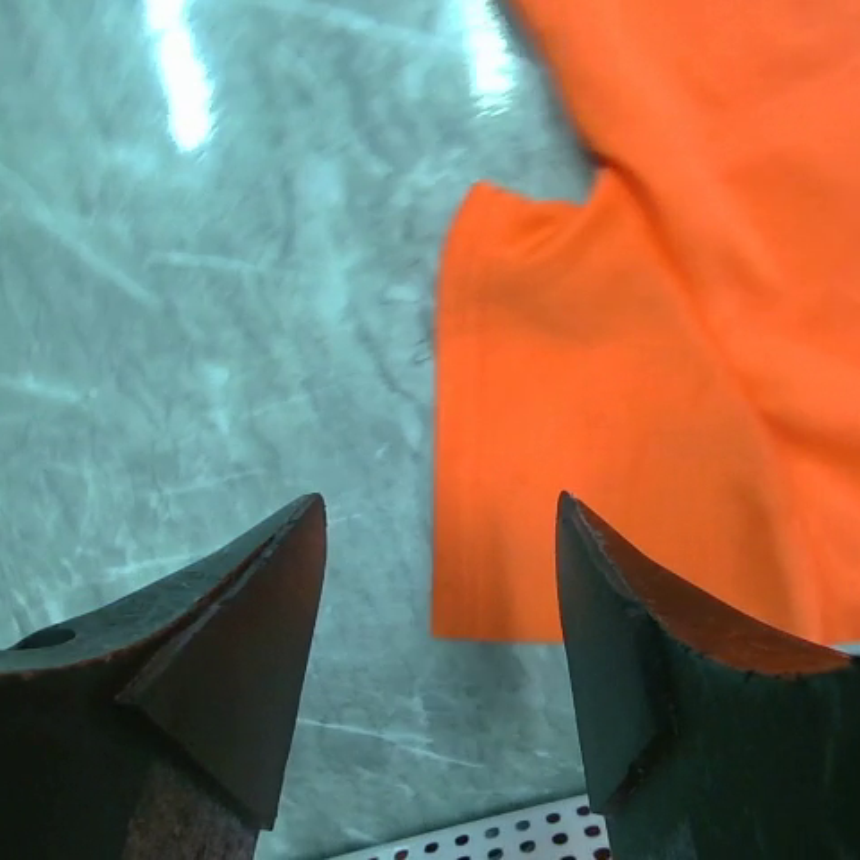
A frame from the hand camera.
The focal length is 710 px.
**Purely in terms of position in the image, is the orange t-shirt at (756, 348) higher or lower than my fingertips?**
higher

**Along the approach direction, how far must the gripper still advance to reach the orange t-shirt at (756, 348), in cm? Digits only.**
8.6

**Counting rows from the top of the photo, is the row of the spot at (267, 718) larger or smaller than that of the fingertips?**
larger

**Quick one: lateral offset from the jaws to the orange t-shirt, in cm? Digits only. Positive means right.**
10.1

